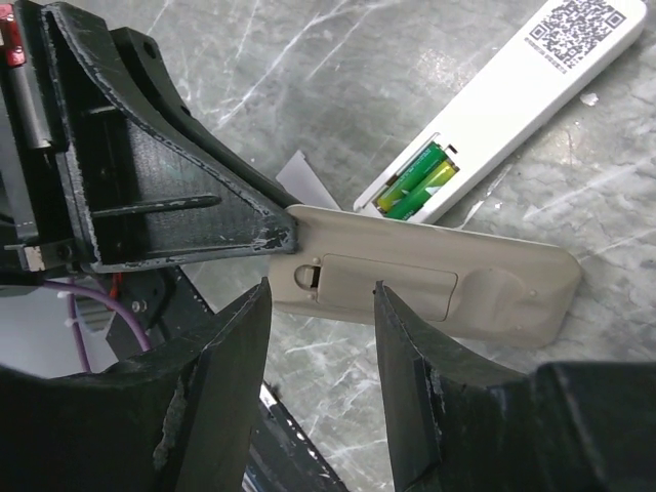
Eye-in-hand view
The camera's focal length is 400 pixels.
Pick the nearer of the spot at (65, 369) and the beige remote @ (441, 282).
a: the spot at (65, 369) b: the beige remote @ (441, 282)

b

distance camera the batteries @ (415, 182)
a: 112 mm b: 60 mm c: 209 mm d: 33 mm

c

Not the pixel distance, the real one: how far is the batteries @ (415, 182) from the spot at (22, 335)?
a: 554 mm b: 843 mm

a

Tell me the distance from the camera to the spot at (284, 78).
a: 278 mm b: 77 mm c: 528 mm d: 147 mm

a

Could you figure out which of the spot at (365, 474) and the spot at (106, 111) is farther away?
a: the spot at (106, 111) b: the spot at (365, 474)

b

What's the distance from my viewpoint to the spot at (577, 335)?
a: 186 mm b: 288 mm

a

